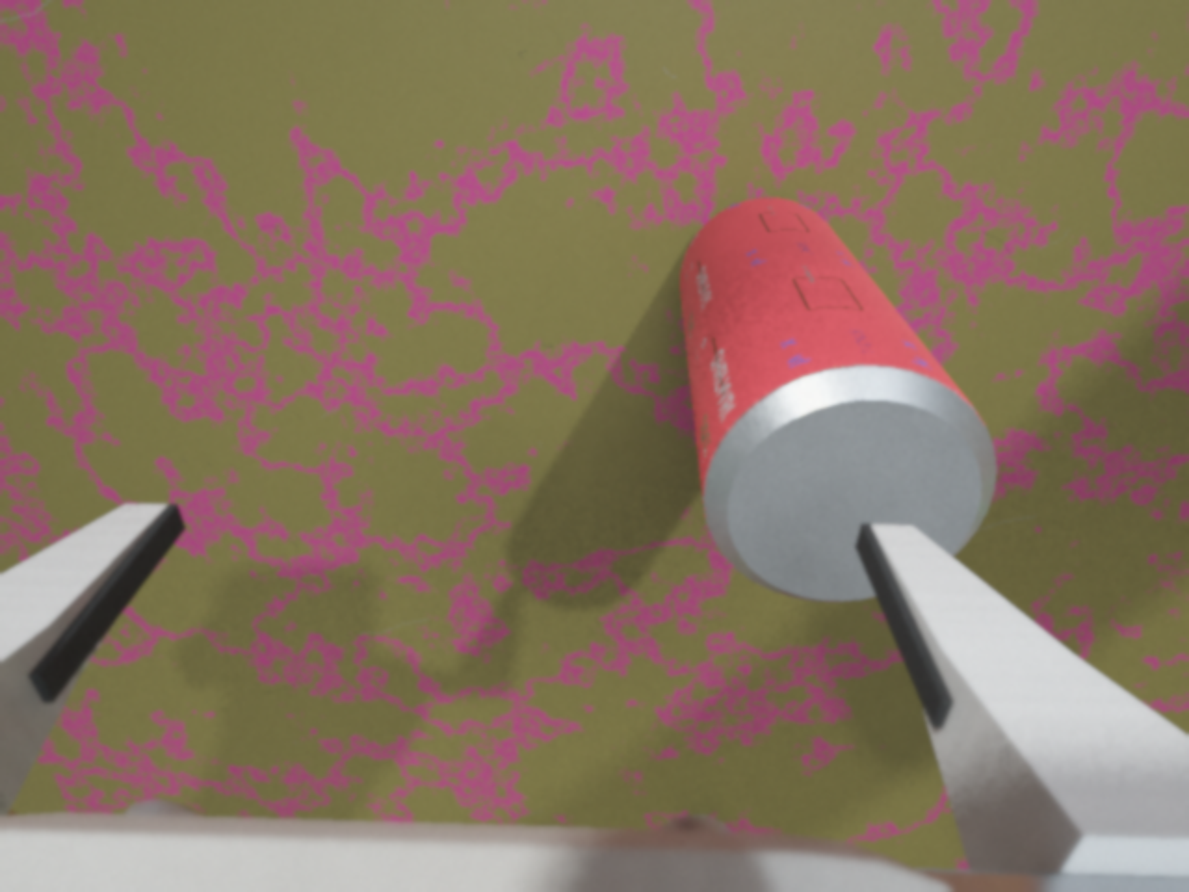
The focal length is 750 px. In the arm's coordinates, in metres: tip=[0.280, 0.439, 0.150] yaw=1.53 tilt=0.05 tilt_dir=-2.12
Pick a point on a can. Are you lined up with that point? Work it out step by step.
Can: at (818, 407)
Going straight down, the gripper lands at: (595, 216)
Gap right in the picture ~ 0.046 m
Gap up in the picture ~ 0.003 m
Picture right, in the arm's axes = (cos(yaw), sin(yaw)) = (cos(1.53), sin(1.53)) = (0.041, 0.999)
Picture up, in the arm's axes = (-sin(yaw), cos(yaw)) = (-0.999, 0.041)
Move = gap right * picture right + gap up * picture up = 0.046 * (0.041, 0.999) + 0.003 * (-0.999, 0.041) = (-0.001, 0.046) m
Goal = tip + move = (0.280, 0.439) + (-0.001, 0.046) = (0.279, 0.485) m
Length of the move = sqrt((-0.001)**2 + 0.046**2) = 0.046 m
Lined up (within 0.02 m)? 0.046 >= 0.02, so no
